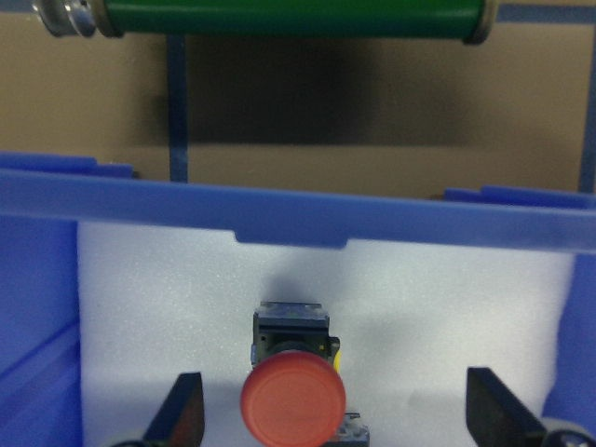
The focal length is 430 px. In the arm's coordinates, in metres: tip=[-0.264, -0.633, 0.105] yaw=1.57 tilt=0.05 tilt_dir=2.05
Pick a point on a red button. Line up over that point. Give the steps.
Red button: pixel (292, 400)
Going straight down, the gripper lands at: (328, 367)
Offset right in the image ≈ -0.014 m
Offset up in the image ≈ -0.013 m
Image right, in the arm's axes = (cos(yaw), sin(yaw)) = (cos(1.57), sin(1.57)) = (0.001, 1.000)
Image up, in the arm's axes = (-sin(yaw), cos(yaw)) = (-1.000, 0.001)
Move = offset right × image right + offset up × image up = -0.014 × (0.001, 1.000) + (-0.013) × (-1.000, 0.001) = (0.013, -0.014) m
New position = tip + move = (-0.264, -0.633) + (0.013, -0.014) = (-0.251, -0.647) m
Length of the move = √(0.013² + (-0.014)²) = 0.019 m
Lined up before moving (within 0.02 m)? 0.019 < 0.02, so yes
